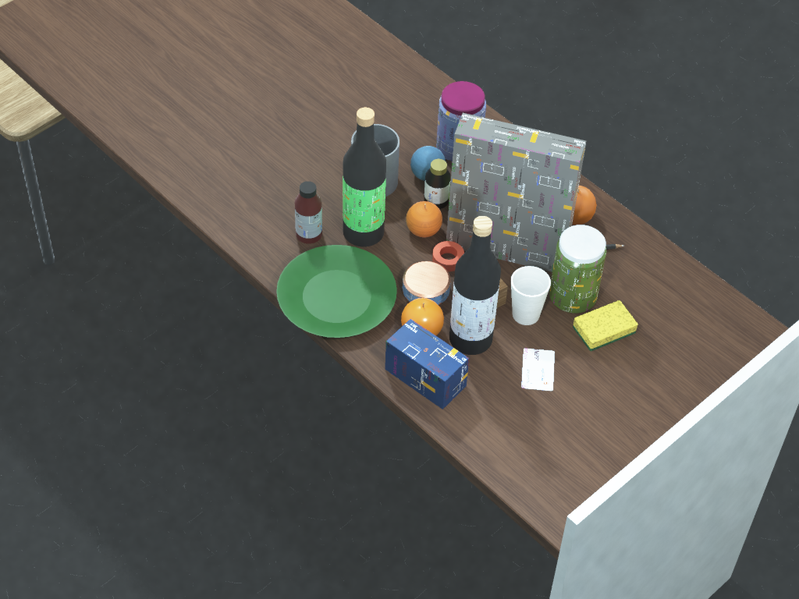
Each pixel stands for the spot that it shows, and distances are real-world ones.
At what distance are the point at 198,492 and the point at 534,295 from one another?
3.575 feet

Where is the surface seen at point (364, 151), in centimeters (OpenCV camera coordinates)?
(-6.0, -25.5, 269.7)

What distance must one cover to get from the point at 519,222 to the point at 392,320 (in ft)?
0.931

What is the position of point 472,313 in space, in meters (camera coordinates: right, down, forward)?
(0.122, 0.024, 2.625)

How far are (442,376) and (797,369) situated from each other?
2.107ft

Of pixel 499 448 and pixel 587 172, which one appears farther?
pixel 587 172

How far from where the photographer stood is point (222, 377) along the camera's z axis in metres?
3.691

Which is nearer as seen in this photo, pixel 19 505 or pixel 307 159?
pixel 307 159

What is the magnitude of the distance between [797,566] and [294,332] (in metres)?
1.282

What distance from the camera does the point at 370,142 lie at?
8.820ft

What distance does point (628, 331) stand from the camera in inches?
107.75

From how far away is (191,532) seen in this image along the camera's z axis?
342.5cm

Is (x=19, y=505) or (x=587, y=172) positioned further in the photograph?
(x=587, y=172)

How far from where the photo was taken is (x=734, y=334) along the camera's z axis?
2.758 metres

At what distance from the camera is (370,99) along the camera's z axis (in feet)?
10.194

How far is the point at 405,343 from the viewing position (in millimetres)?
2623

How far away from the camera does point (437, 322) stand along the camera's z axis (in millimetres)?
2690
